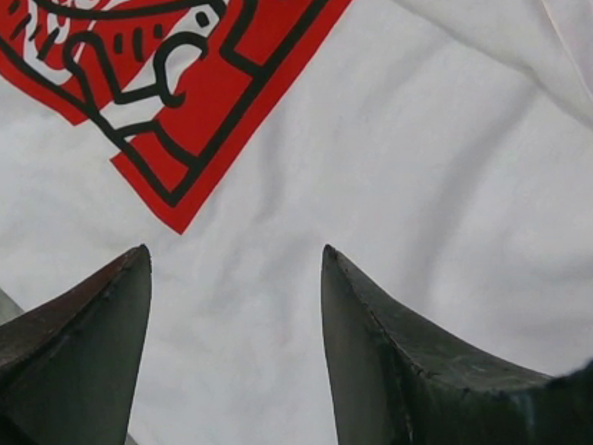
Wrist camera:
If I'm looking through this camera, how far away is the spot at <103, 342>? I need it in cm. 10.4 cm
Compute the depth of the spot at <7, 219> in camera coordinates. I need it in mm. 350 mm
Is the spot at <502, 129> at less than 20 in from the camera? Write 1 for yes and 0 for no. 1
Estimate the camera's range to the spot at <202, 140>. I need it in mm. 300 mm
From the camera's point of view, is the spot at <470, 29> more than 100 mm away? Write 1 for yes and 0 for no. 1
